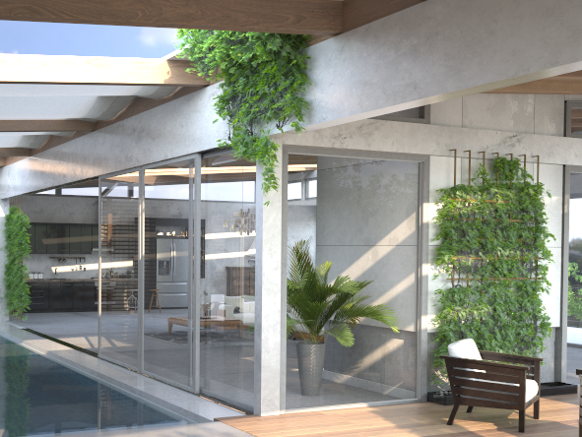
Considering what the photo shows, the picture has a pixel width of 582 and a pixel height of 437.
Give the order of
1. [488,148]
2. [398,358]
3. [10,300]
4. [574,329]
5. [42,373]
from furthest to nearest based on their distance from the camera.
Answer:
[10,300] → [42,373] → [574,329] → [488,148] → [398,358]

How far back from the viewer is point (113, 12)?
6371 mm

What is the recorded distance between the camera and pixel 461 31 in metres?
6.03

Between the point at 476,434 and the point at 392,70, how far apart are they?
3307 mm

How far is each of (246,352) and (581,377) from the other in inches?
129

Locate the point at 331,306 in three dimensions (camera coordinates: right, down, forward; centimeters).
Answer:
(41, 90, 888)

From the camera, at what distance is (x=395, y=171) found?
9.31 metres

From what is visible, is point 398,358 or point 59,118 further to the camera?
point 59,118

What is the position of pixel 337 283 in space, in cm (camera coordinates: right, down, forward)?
(47, 67, 892)

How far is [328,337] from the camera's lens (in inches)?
348

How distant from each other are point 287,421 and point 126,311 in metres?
4.40

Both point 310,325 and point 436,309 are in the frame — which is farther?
point 436,309

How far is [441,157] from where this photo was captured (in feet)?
31.5

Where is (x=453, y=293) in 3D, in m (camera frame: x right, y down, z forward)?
(1.73, 0.81, 9.39)

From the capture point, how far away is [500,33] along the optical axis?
5.70 metres

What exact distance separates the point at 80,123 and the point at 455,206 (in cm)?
635

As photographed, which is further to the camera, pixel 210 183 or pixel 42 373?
pixel 42 373

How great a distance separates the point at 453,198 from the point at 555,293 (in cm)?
197

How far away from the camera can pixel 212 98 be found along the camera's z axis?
8868mm

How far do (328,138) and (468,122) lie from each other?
6.09ft

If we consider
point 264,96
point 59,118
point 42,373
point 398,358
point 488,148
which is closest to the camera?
point 264,96

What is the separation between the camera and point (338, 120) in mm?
7422

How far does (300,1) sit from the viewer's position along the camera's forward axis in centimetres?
716
